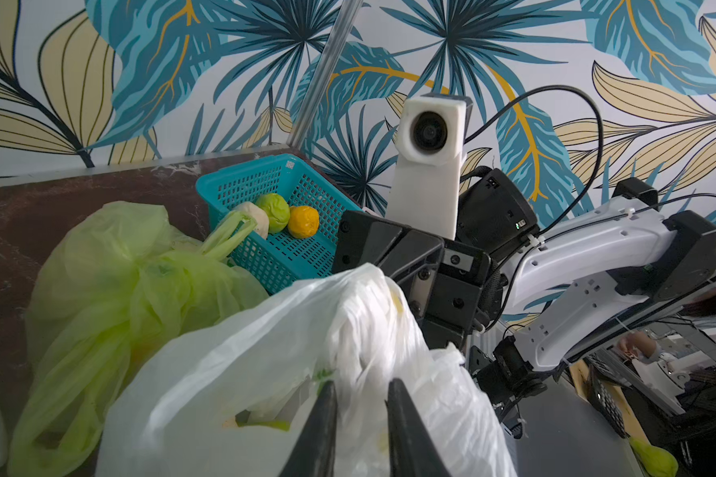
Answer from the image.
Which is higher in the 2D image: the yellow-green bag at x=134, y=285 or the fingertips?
The yellow-green bag at x=134, y=285
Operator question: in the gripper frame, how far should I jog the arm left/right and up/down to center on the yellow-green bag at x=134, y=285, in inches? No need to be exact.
Left: 7 inches, down: 2 inches
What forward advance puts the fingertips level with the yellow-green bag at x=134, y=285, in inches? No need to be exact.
5 inches
